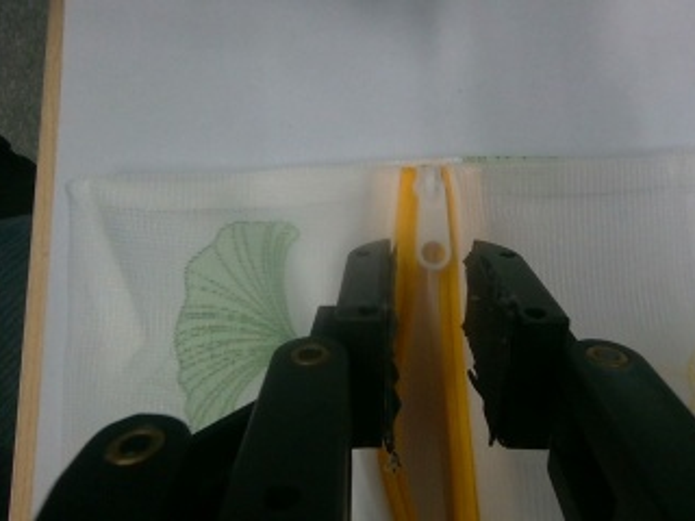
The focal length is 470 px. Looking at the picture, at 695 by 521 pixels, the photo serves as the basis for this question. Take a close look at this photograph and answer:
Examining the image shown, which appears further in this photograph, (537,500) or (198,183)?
(198,183)

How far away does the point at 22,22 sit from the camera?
92.3cm

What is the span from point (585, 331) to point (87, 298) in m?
0.131

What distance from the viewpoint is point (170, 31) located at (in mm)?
145

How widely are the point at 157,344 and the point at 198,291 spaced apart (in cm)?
1.7

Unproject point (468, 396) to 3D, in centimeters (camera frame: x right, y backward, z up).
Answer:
(2.6, -9.8, -2.9)

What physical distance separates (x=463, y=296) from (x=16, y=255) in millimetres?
208

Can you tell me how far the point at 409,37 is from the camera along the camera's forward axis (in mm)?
140

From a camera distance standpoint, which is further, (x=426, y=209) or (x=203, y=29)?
(x=203, y=29)

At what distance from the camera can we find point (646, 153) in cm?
12.7

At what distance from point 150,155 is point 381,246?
7.8 cm

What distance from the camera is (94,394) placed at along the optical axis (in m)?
0.125

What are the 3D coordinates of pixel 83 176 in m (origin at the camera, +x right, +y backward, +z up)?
(-0.073, -0.137, 0.023)

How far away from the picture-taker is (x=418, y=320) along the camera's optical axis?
0.101 metres

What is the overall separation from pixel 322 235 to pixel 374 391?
0.061 metres

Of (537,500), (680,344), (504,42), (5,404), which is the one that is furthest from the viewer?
(5,404)

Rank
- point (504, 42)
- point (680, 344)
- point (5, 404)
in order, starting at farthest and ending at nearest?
point (5, 404), point (504, 42), point (680, 344)

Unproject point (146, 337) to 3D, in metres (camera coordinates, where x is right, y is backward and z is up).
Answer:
(-0.052, -0.126, -0.020)

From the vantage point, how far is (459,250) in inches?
4.24

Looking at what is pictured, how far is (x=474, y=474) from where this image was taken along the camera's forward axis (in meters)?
0.097

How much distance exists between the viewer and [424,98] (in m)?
0.135

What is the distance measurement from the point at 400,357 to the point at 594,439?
47mm

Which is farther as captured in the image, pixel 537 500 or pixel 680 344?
pixel 680 344
